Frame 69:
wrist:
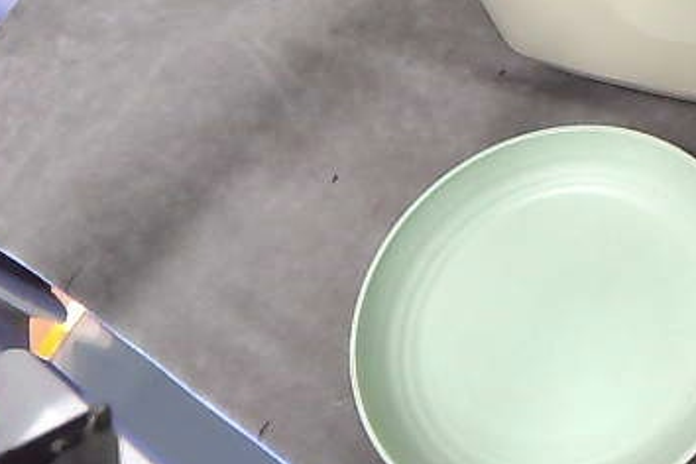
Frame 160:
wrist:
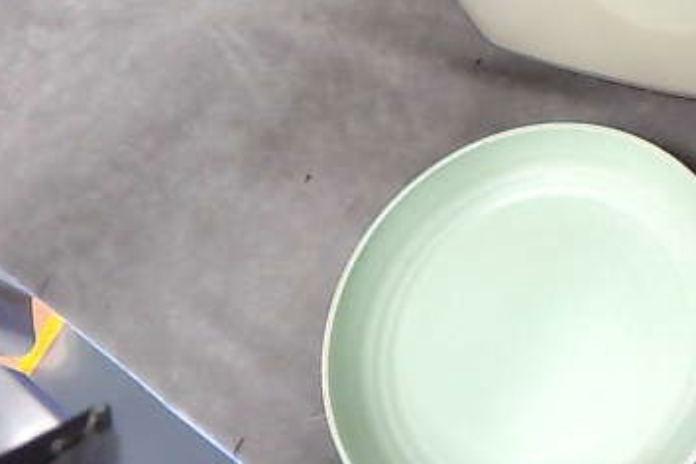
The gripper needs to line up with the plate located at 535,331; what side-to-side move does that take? Right: 4.7 cm.
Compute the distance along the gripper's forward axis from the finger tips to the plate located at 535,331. 24.4 cm.
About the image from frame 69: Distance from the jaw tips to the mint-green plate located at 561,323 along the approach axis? 26.2 cm.
